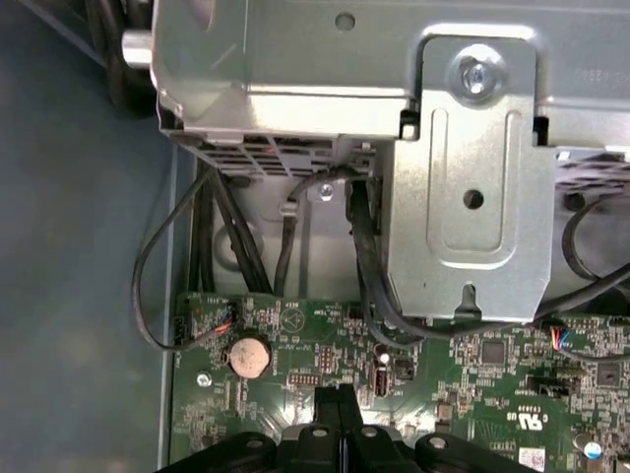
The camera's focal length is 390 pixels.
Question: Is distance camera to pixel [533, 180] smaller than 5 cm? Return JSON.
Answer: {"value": false}

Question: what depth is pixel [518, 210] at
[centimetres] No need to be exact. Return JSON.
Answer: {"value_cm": 11}

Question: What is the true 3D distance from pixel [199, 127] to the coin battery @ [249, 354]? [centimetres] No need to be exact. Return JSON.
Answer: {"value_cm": 12}

